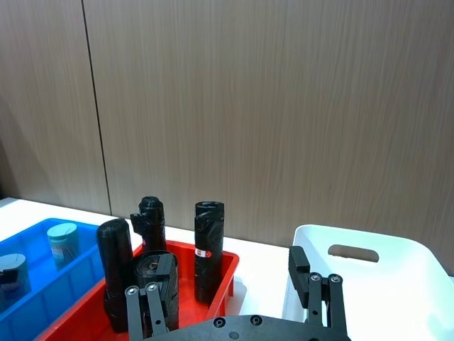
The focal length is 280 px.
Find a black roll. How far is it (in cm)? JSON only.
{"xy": [208, 220], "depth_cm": 41.6}
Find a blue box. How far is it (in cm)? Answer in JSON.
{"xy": [57, 288], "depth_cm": 41.2}
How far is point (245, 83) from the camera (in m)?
0.54
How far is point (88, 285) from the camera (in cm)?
47.3
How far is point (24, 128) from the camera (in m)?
0.75
